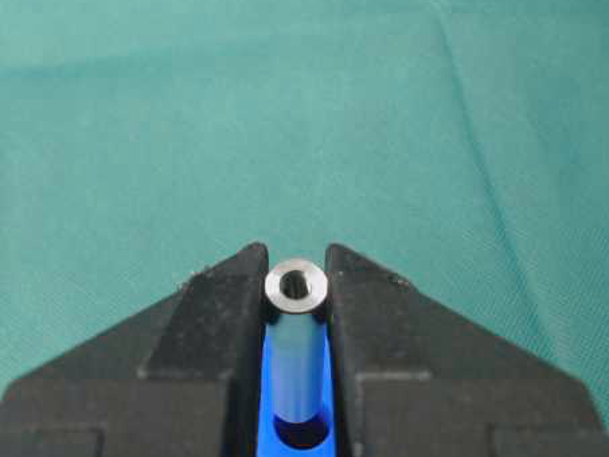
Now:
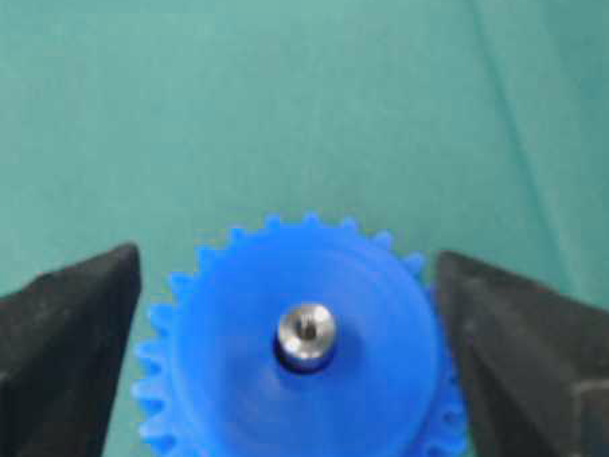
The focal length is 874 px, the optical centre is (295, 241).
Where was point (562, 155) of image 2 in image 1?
[543, 236]
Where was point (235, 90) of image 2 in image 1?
[243, 175]
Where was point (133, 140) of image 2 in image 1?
[149, 221]
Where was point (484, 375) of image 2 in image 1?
on the gripper
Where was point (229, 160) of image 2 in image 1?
[237, 240]
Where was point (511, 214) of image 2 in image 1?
[497, 290]
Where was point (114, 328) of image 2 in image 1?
on the gripper
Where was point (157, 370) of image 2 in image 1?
hidden
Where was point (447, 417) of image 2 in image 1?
out of view
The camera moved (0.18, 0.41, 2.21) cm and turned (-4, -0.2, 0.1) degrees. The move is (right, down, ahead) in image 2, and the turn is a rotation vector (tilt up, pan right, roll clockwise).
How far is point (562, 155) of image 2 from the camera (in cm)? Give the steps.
Same point in image 1: (543, 236)
Lens distortion: small
With the camera's turn undone = (543, 236) rotated by (4, 0.2, -0.1) degrees = (547, 174)
Parallax in y = 174 - 155 = 19 px
Pixels from centre = 174 - 241 = -67 px
Depth = (focal length × move down - pixels from centre × move ahead) / parallax = (874 × 0.41 - (-67) × 2.21) / 19 = (358.34 - (-148.07)) / 19 = 506.41 / 19 = 26.7 cm
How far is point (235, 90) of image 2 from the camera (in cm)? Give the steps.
Same point in image 1: (243, 175)
Lens distortion: small
With the camera's turn undone = (243, 175) rotated by (4, 0.2, -0.1) degrees = (246, 113)
Parallax in y = 113 - 90 = 23 px
Pixels from centre = 113 - 241 = -128 px
Depth = (focal length × move down - pixels from centre × move ahead) / parallax = (874 × 0.41 - (-128) × 2.21) / 23 = (358.34 - (-282.88)) / 23 = 641.22 / 23 = 27.9 cm
